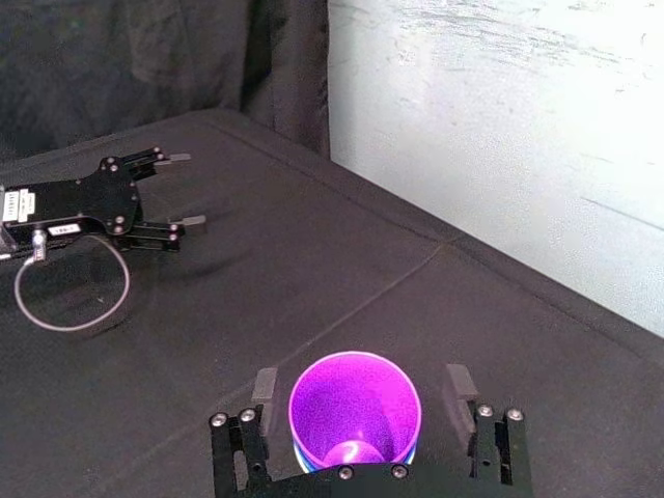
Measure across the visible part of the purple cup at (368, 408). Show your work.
Actual span ≈ 6.6 cm
Edge pixels: (290, 415), (420, 404)
Span in pixels = √((420 − 290)² + (415 − 404)²) = 130 px
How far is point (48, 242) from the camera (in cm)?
33.2
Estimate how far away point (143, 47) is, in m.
0.68
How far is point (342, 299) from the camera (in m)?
0.40
